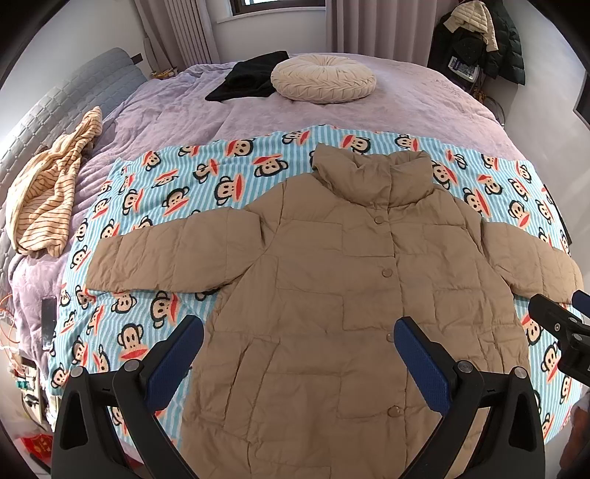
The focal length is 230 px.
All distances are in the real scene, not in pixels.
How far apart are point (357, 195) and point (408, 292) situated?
0.182 m

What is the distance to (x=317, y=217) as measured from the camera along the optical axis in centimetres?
38.1

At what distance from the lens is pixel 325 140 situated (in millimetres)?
494

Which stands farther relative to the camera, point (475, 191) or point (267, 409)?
point (475, 191)

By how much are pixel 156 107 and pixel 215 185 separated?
30.03 inches

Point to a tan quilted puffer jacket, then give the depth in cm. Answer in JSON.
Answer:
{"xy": [332, 287], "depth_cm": 32.4}

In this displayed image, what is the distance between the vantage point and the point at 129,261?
382 millimetres

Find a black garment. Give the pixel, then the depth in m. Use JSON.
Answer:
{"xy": [250, 75], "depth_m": 0.681}

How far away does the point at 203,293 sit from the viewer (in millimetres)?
363

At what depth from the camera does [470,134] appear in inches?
19.93

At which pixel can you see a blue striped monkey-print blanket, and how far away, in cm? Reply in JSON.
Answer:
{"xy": [155, 184], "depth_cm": 49.9}

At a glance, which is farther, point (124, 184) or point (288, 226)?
point (124, 184)

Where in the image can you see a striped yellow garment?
(48, 192)

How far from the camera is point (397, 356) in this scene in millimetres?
256

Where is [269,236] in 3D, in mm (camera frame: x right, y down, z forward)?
(-45, -27, 381)

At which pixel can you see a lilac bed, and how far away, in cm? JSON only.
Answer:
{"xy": [423, 107], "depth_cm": 58.1}

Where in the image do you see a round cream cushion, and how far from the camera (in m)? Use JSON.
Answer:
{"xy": [322, 83], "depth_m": 0.543}

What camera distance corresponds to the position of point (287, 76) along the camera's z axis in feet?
1.860

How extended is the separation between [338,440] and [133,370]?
256 millimetres

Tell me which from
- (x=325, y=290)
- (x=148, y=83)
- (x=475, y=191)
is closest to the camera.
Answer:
(x=325, y=290)

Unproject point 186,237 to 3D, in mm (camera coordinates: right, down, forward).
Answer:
(-205, -28, 390)

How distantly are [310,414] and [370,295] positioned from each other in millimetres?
182

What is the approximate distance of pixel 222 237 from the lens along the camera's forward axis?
377 mm
